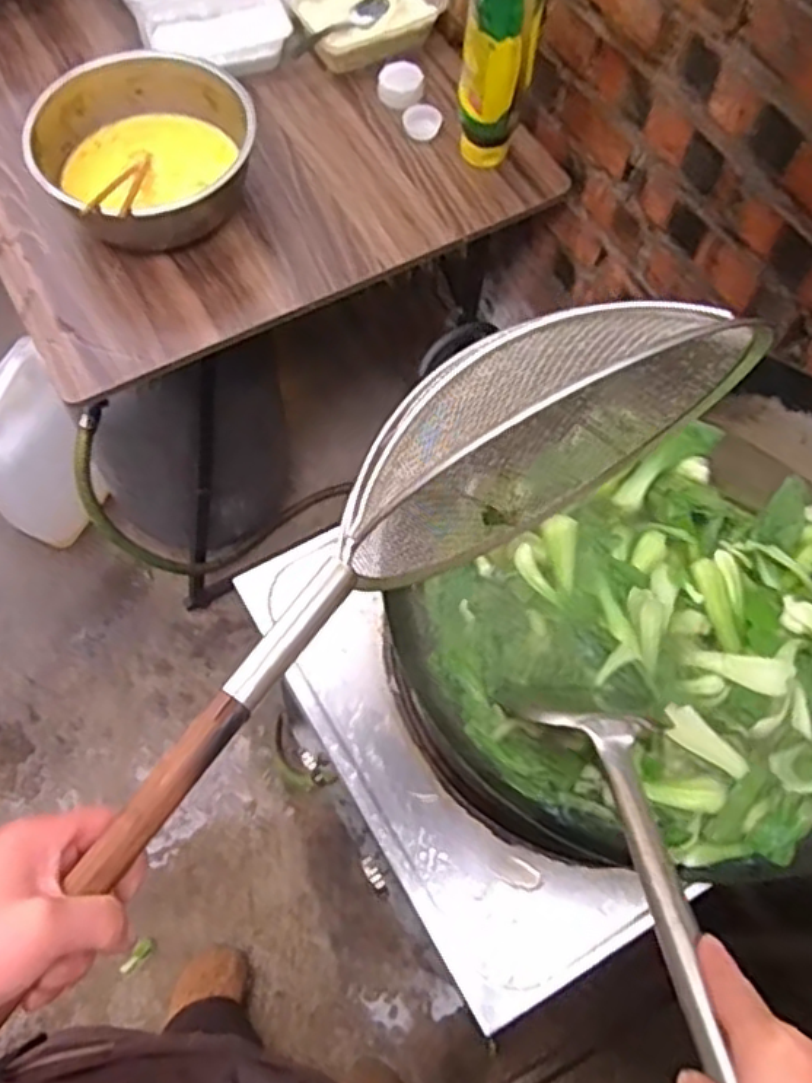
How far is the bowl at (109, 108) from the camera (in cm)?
89.7
